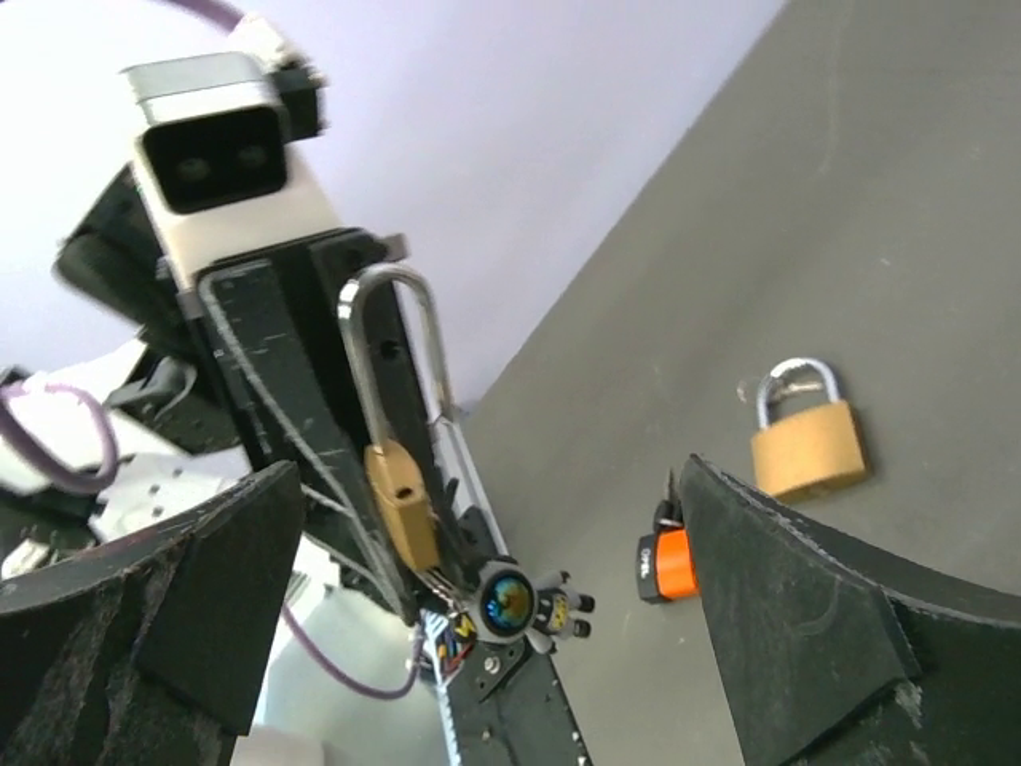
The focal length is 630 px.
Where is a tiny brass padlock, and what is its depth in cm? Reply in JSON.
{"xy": [806, 454], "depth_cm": 37.8}
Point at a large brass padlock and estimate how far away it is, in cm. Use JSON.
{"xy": [402, 501], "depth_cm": 17.5}
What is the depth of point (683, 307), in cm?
56.3
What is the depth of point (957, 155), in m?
0.41
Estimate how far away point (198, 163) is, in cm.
18.7
